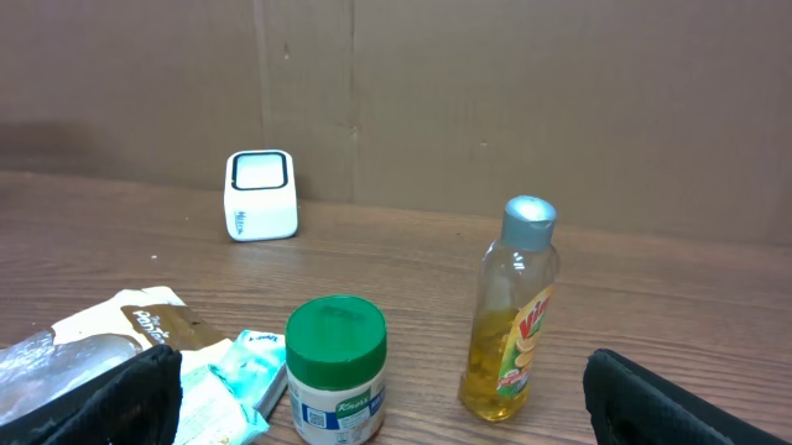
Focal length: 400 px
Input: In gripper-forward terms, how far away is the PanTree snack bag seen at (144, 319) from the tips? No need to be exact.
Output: about 20 centimeters
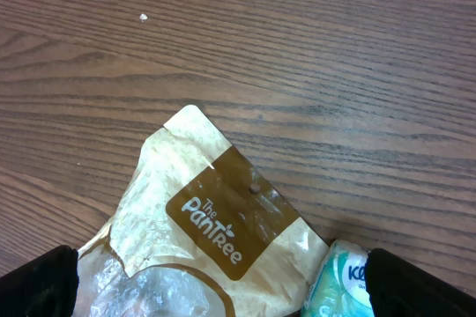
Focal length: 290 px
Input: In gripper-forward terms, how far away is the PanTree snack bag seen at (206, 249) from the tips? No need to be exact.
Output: about 7 centimeters
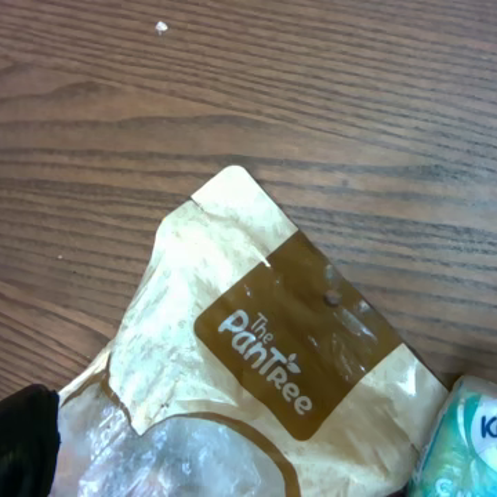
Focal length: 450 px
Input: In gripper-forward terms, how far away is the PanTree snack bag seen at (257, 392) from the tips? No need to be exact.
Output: about 7 centimeters
